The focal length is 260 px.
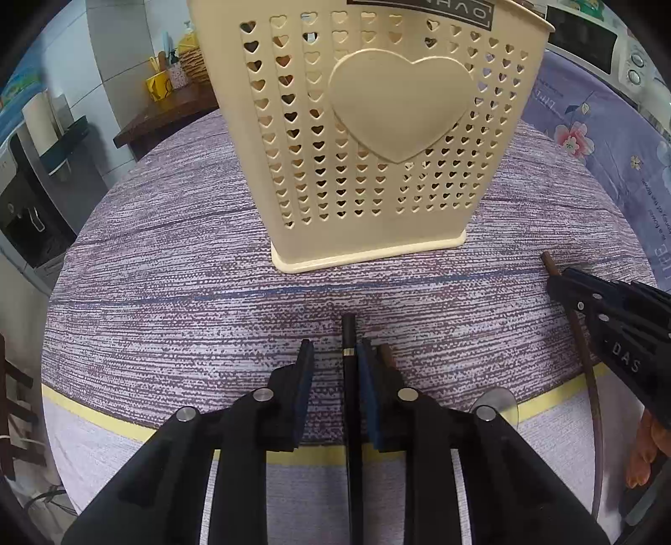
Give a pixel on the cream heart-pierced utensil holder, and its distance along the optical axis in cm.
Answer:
(369,138), 8.6 cm

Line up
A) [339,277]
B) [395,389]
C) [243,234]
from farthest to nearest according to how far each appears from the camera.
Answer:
[243,234]
[339,277]
[395,389]

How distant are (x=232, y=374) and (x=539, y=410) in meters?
0.175

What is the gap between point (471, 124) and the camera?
8.4 cm

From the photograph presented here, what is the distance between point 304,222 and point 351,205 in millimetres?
25

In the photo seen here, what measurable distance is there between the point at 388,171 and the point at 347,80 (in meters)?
0.046

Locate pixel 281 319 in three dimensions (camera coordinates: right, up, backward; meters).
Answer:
(-0.030, -0.021, -0.137)

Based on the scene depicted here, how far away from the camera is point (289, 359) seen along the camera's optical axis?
0.126 meters

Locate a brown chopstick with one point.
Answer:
(386, 356)

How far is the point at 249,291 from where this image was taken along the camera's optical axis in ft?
0.482

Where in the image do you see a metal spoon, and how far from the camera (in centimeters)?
[498,402], 10.6 centimeters

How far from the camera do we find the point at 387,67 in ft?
0.199

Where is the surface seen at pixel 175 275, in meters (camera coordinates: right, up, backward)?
(-0.112, 0.004, -0.155)

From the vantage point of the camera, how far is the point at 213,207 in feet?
0.619

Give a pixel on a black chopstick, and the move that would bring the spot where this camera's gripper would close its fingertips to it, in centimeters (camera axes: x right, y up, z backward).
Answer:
(351, 419), offset (0.7, -2.8, 2.5)

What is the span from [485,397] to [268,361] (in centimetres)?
11.6

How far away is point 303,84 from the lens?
0.209 feet

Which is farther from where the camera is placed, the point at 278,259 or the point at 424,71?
the point at 278,259

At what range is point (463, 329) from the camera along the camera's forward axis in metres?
0.130

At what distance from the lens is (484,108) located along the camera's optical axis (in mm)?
75

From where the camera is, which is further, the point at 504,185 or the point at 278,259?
the point at 504,185
